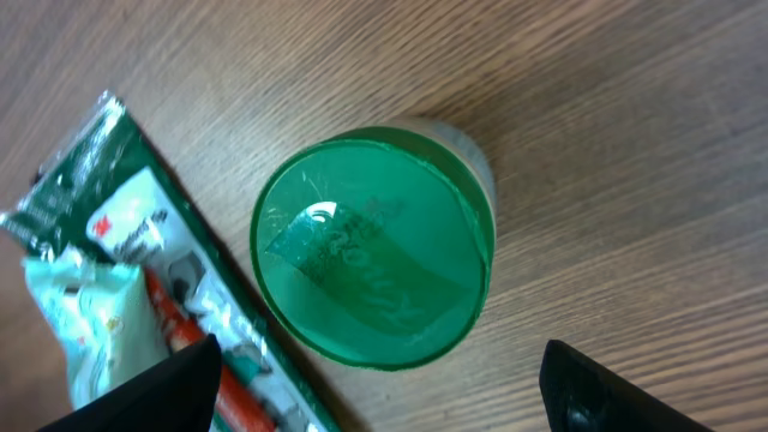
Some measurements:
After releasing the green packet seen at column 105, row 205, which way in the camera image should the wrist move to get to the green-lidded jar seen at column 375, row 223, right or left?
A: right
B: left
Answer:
A
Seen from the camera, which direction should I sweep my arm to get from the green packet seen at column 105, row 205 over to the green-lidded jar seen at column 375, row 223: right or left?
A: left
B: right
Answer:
B
